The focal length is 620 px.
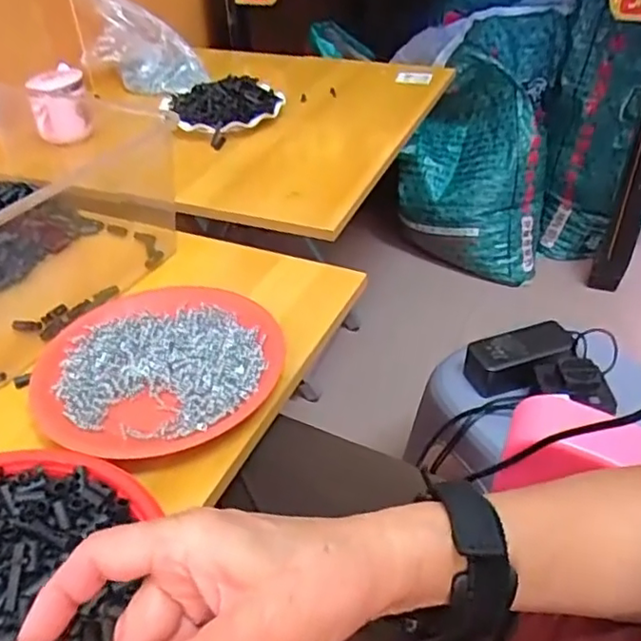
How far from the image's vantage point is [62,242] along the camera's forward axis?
2.231 ft

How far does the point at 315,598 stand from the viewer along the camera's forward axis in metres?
0.235

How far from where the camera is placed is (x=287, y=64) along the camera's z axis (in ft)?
3.996

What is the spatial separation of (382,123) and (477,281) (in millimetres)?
489

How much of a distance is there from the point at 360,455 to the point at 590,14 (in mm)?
1167

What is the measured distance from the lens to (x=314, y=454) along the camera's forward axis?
504mm

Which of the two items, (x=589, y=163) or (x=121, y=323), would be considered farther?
(x=589, y=163)

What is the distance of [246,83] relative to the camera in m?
0.896

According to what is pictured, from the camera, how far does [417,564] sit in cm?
25.6

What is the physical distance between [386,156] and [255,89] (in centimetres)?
34.2

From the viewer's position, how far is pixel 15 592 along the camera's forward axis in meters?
0.348

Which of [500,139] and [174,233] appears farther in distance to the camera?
[500,139]

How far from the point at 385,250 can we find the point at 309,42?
1.674 feet

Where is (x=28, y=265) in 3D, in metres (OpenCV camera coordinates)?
(-0.310, -0.058, 0.653)

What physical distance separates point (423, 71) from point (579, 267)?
0.674m

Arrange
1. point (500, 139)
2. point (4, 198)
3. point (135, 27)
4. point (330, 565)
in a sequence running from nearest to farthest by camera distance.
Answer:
point (330, 565)
point (4, 198)
point (135, 27)
point (500, 139)

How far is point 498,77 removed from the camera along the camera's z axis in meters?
1.360

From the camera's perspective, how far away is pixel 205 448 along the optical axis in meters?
0.436

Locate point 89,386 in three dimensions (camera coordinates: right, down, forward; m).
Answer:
(-0.183, 0.053, 0.489)

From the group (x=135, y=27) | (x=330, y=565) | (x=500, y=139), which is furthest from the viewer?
(x=500, y=139)

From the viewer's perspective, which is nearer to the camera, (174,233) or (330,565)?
(330,565)

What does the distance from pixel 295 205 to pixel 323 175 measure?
89 millimetres

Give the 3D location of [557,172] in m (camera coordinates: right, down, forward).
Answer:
(0.550, -0.343, 1.428)
